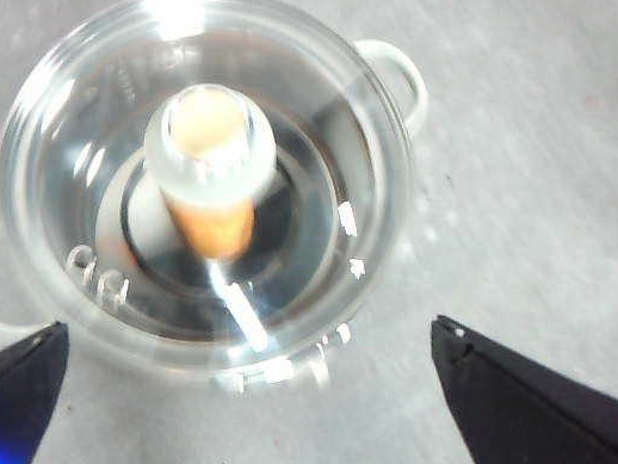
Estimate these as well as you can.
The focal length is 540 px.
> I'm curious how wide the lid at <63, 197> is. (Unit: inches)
9.2 inches.
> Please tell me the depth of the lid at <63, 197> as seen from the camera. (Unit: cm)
34.5 centimetres.
